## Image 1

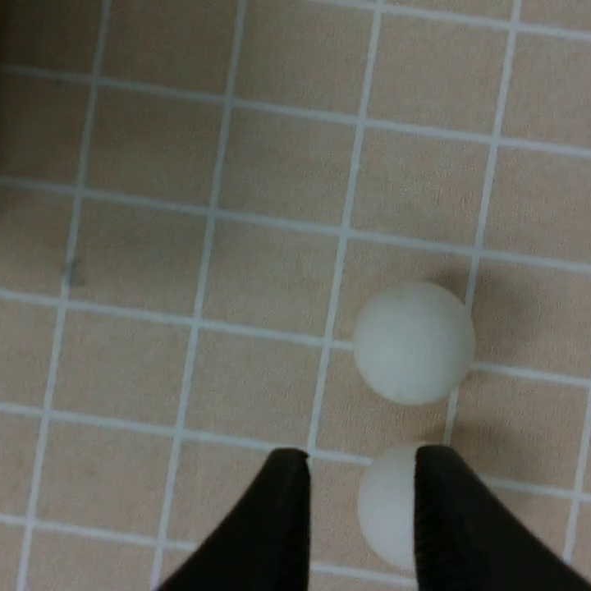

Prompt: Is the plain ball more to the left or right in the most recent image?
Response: right

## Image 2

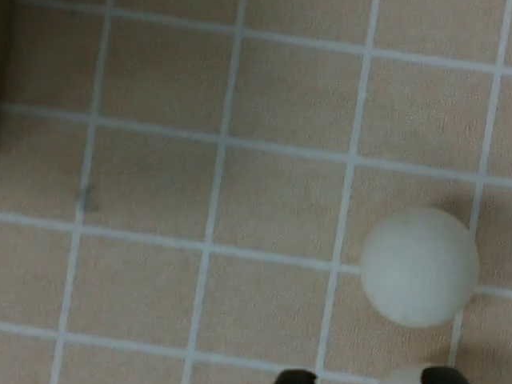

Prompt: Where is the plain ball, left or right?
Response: right

